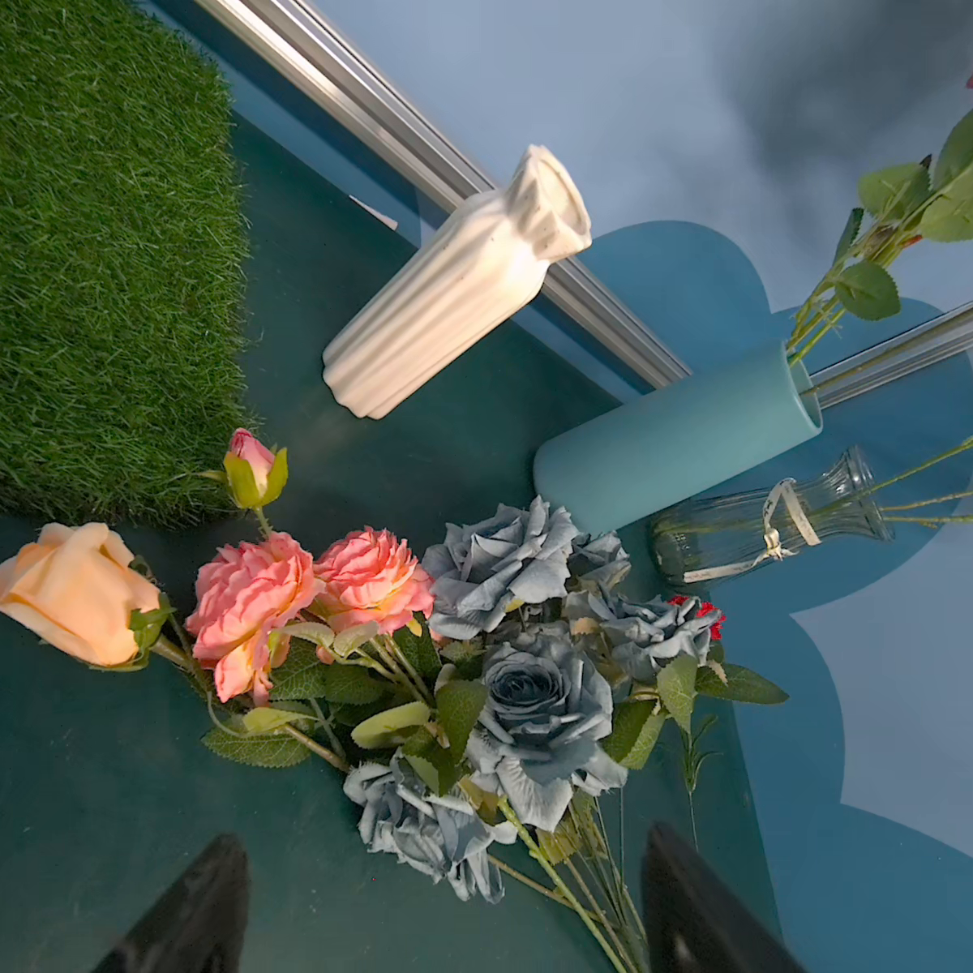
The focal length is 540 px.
How far sideways must you move the gripper to be aligned with the peach rosebud at pixel (67, 585)? Answer in a sentence.

For the fingers to line up with the peach rosebud at pixel (67, 585), the hand should shift 133 mm left.

State the distance between the gripper fingertips and the white ribbed vase at pixel (478, 272). Answer in a sentence.

The white ribbed vase at pixel (478, 272) sits 245 mm from the gripper's fingertips.

What's the approach distance from the fingertips to the peach rosebud at pixel (67, 585)? Answer in a sentence.

The gripper's remaining advance to be level with the peach rosebud at pixel (67, 585) is 101 mm.

